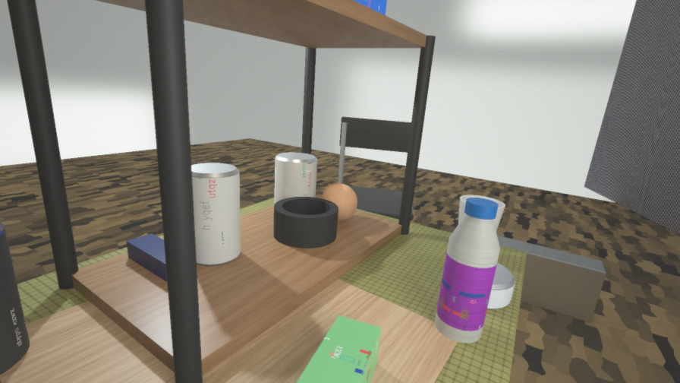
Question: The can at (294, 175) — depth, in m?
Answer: ~0.582m.

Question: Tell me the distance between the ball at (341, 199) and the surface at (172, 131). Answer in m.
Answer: ~0.390m.

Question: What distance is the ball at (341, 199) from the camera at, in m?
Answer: ~0.590m.

